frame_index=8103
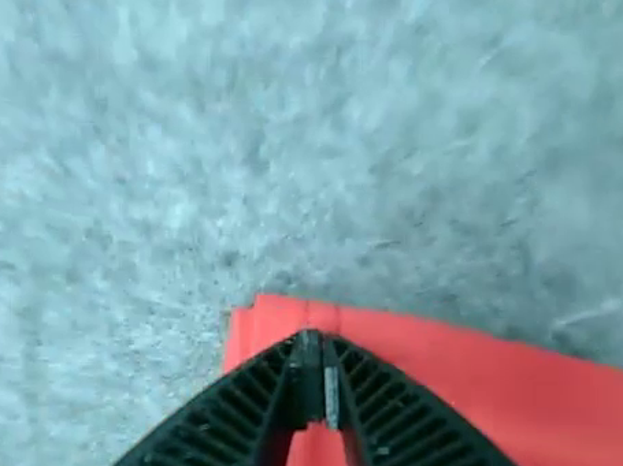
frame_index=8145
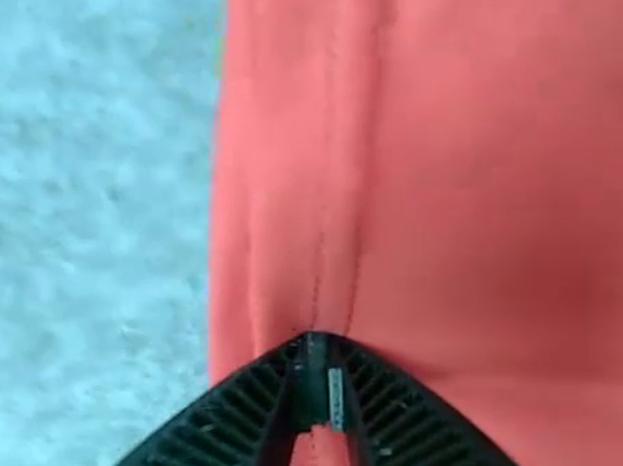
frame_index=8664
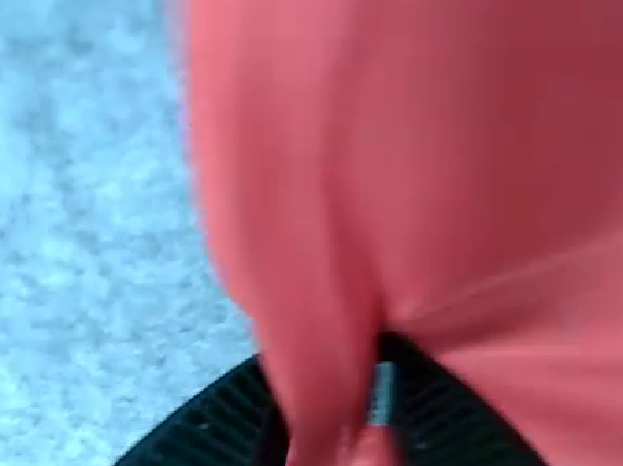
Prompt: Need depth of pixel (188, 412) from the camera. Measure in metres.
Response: 0.102 meters

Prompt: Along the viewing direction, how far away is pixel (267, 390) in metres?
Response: 0.110 meters

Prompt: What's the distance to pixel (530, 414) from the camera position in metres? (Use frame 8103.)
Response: 0.136 meters

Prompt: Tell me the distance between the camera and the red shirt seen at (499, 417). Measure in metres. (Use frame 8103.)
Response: 0.136 meters

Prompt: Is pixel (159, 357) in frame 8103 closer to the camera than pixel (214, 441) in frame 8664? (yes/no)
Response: no

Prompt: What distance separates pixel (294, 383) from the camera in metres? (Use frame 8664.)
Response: 0.122 meters

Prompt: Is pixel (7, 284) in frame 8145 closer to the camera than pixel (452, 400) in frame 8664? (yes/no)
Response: no

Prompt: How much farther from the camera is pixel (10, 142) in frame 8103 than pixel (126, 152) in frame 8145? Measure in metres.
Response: 0.027 meters

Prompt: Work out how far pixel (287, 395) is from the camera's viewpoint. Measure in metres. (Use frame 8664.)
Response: 0.117 meters

